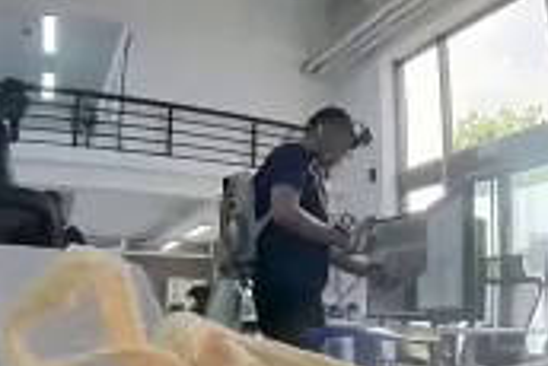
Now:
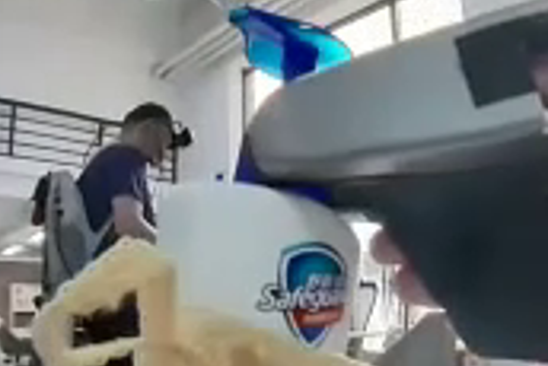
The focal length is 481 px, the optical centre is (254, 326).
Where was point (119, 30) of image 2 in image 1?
[270, 29]
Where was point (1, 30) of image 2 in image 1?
[156, 36]
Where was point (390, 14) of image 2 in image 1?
out of view
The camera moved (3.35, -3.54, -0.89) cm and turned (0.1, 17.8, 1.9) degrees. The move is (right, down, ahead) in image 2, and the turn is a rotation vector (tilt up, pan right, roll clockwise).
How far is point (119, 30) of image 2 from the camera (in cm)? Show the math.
Same point in image 1: (270, 29)
Lens distortion: too large to triangulate
Estimated depth ≈ 552.1 cm
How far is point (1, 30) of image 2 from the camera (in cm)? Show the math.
Same point in image 1: (156, 36)
Lens distortion: too large to triangulate
Estimated depth ≈ 473.8 cm
